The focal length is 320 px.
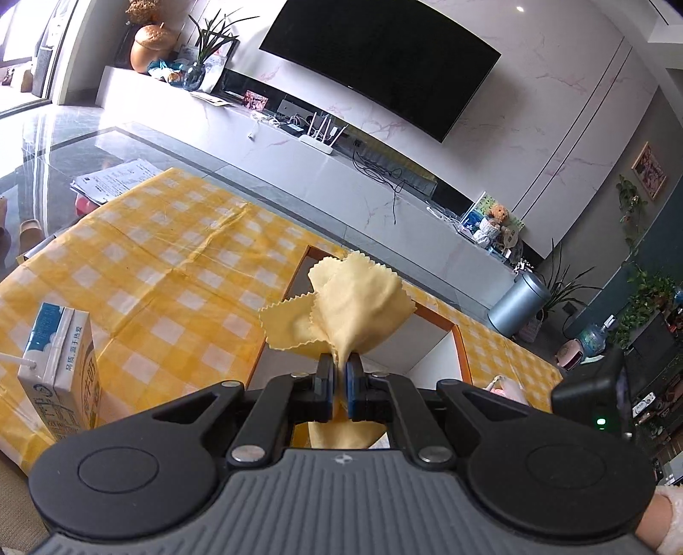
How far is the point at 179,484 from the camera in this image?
0.154ft

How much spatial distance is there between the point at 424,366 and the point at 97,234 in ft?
1.554

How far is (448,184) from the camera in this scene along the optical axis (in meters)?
1.859

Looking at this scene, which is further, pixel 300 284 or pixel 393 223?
pixel 393 223

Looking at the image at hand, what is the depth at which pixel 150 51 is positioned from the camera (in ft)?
4.295

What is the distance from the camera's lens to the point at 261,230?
21.12 inches

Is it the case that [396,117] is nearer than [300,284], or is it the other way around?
[300,284]

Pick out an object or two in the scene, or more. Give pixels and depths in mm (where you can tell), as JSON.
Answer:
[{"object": "orange-rimmed white box", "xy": [444, 325], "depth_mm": 381}, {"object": "milk carton", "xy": [60, 363]}, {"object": "yellow cloth", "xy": [346, 303], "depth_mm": 151}, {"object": "yellow checked tablecloth", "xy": [171, 265], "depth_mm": 370}]

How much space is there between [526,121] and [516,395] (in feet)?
6.125

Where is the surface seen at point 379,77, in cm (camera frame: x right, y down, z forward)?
(19.6, -112.7, 146.6)

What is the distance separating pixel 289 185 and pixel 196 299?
1480 millimetres

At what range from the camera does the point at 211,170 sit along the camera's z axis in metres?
1.507

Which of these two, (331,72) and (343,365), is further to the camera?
(331,72)

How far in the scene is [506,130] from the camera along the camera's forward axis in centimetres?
160.8

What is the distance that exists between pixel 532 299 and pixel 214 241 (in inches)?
71.78

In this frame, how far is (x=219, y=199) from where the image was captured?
547mm

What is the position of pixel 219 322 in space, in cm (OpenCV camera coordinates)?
(-14.3, 4.4, 34.7)

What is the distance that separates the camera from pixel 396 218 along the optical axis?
69.22 inches
